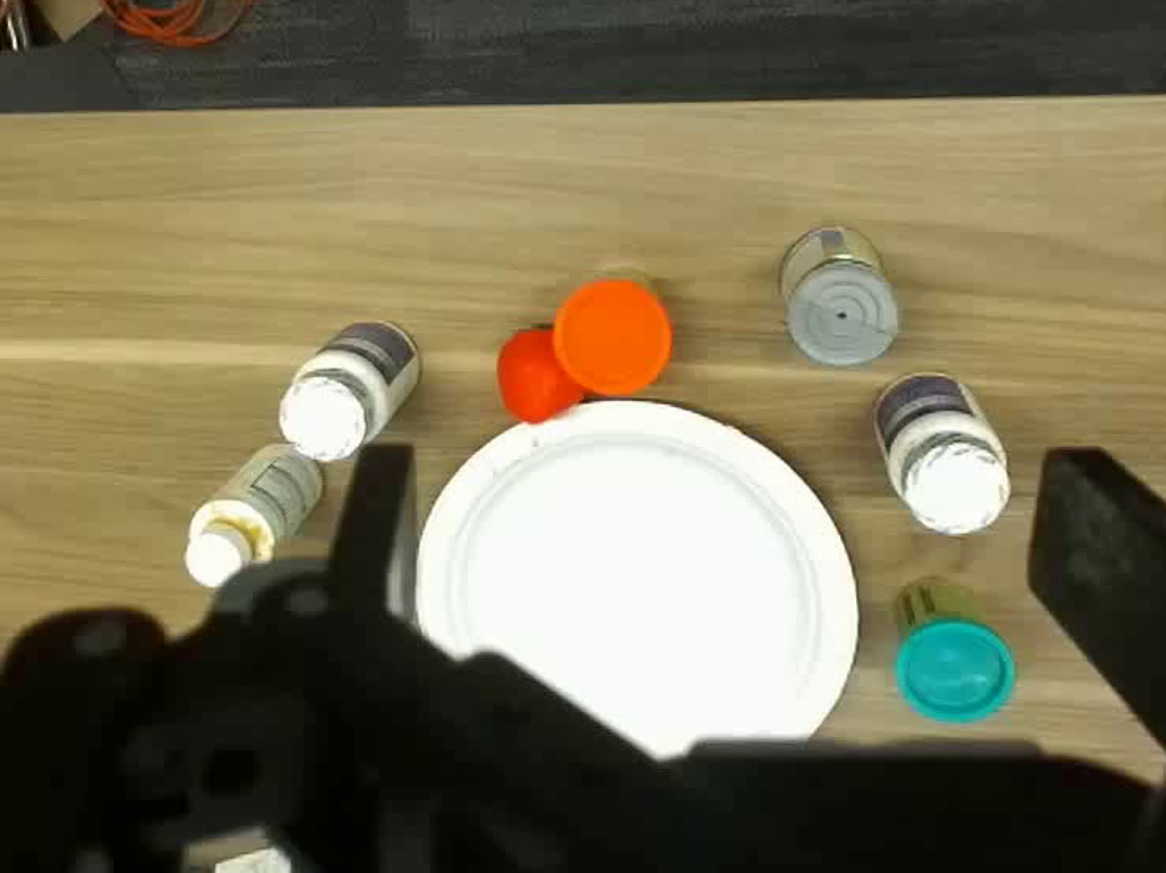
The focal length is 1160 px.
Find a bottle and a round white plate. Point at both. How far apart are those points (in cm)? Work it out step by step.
Bottle: at (348, 393), depth ≈ 50.4 cm
Round white plate: at (635, 562), depth ≈ 59.2 cm
Difference across the image ≈ 16.3 cm
Depth difference = 59.2 − 50.4 = 8.8 cm
Straight-line distance = √(difference across the image² + depth difference²) = √(16.3² + 8.8²) = 18.5 cm
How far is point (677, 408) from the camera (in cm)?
54.6
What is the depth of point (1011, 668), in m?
0.511
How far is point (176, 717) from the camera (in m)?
0.107
